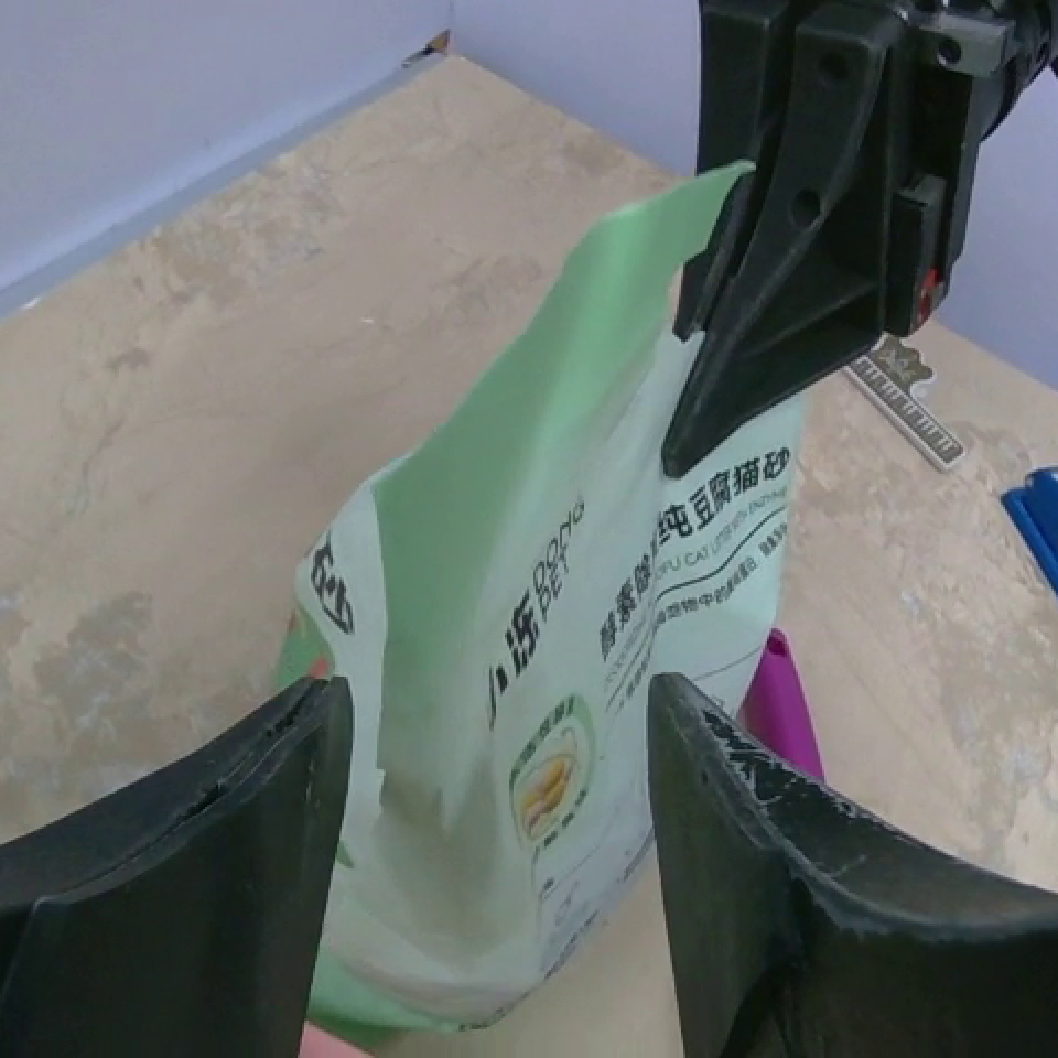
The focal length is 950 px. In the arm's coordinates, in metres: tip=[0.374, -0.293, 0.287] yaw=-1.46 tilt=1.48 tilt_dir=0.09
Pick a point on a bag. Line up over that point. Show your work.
Bag: at (501, 737)
Going straight down, the gripper lands at: (457, 824)
Error right in the picture ≈ 0.007 m
Error up in the picture ≈ 0.016 m
Picture right, in the arm's axes = (cos(yaw), sin(yaw)) = (cos(-1.46), sin(-1.46)) = (0.111, -0.994)
Picture up, in the arm's axes = (-sin(yaw), cos(yaw)) = (0.994, 0.111)
Move = error right × picture right + error up × picture up = 0.007 × (0.111, -0.994) + 0.016 × (0.994, 0.111) = (0.017, -0.005) m
Target = tip + move = (0.374, -0.293) + (0.017, -0.005) = (0.391, -0.298) m
Length of the move = √(0.017² + (-0.005)²) = 0.018 m
Already lined up (within 0.02 m)? 0.018 < 0.02, so yes
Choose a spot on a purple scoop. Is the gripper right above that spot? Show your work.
Purple scoop: at (774, 715)
Going straight down, the gripper lands at: (457, 824)
Error right in the picture ≈ 0.160 m
Error up in the picture ≈ 0.129 m
Picture right, in the arm's axes = (cos(yaw), sin(yaw)) = (cos(-1.46), sin(-1.46)) = (0.111, -0.994)
Picture up, in the arm's axes = (-sin(yaw), cos(yaw)) = (0.994, 0.111)
Move = error right × picture right + error up × picture up = 0.160 × (0.111, -0.994) + 0.129 × (0.994, 0.111) = (0.146, -0.145) m
Target = tip + move = (0.374, -0.293) + (0.146, -0.145) = (0.520, -0.438) m
Length of the move = √(0.146² + (-0.145)²) = 0.206 m
Lined up (within 0.02 m)? 0.206 ≥ 0.02, so no
